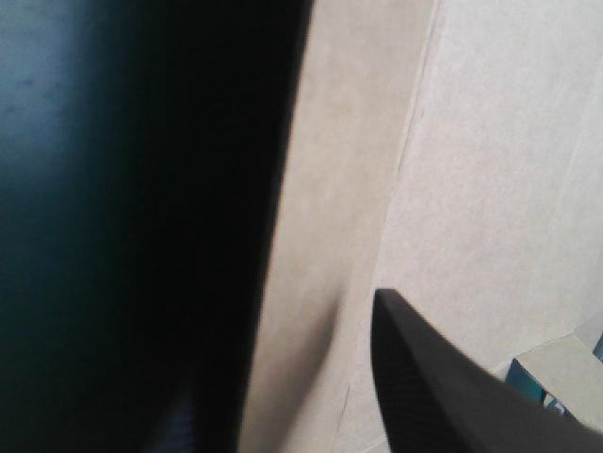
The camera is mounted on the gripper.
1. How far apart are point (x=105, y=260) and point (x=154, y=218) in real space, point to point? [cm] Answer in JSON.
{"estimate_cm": 1.3}
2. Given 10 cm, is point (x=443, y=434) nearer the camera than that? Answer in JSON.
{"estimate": true}
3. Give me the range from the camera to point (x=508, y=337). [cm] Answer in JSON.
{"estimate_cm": 27.4}
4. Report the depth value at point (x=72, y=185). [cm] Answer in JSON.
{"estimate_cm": 8.7}
